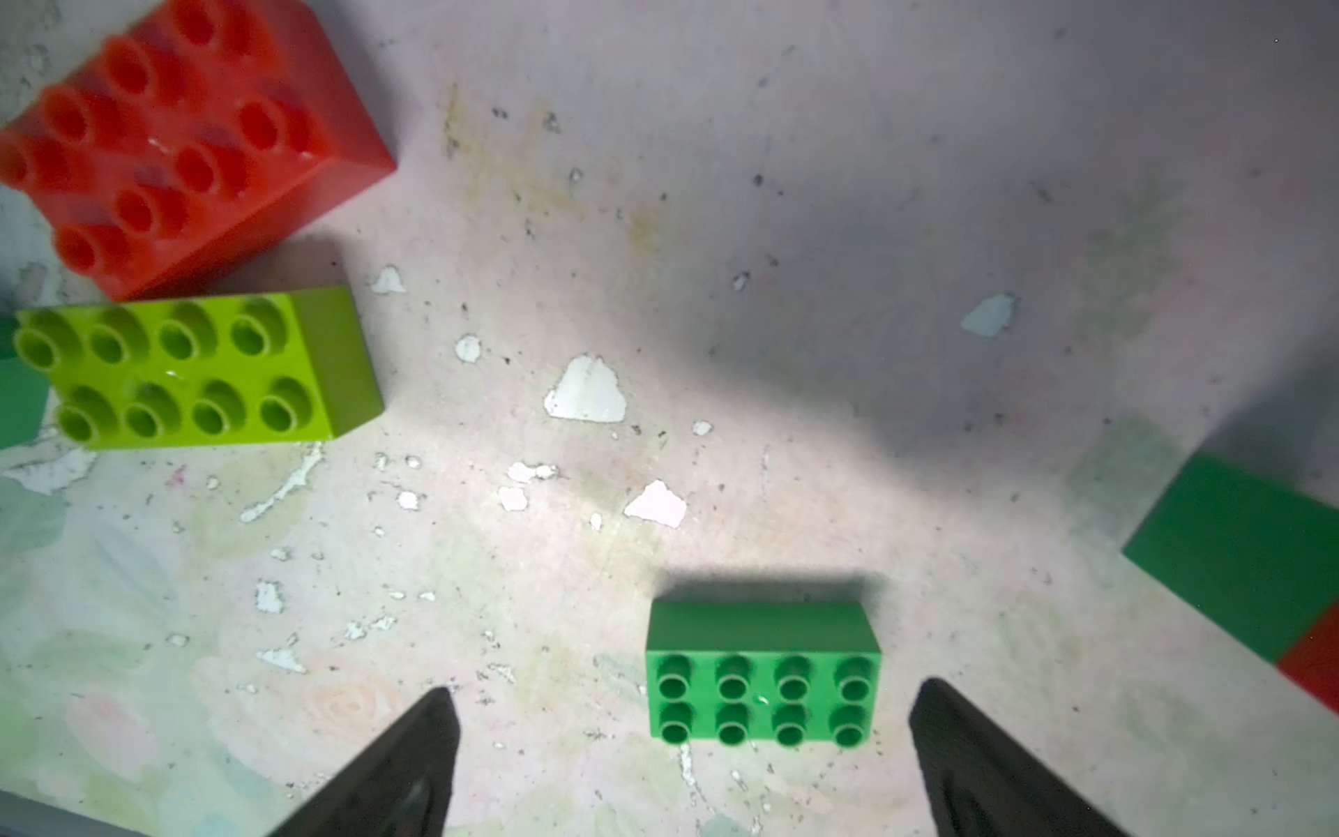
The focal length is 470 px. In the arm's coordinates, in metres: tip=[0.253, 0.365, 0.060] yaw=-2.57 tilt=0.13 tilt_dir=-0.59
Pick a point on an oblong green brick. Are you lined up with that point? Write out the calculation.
Oblong green brick: at (764, 699)
Where the gripper would land: (687, 560)
Error right in the image ≈ 0.022 m
Error up in the image ≈ -0.028 m
Image right, in the arm's axes = (cos(yaw), sin(yaw)) = (cos(-2.57), sin(-2.57)) = (-0.841, -0.541)
Image up, in the arm's axes = (-sin(yaw), cos(yaw)) = (0.541, -0.841)
Move = error right · image right + error up · image up = 0.022 · (-0.841, -0.541) + (-0.028) · (0.541, -0.841) = (-0.034, 0.012) m
Target = tip + move = (0.253, 0.365) + (-0.034, 0.012) = (0.219, 0.377) m
Distance to move = √((-0.034)² + 0.012²) = 0.036 m
Lined up (within 0.02 m)? 0.036 ≥ 0.02, so no
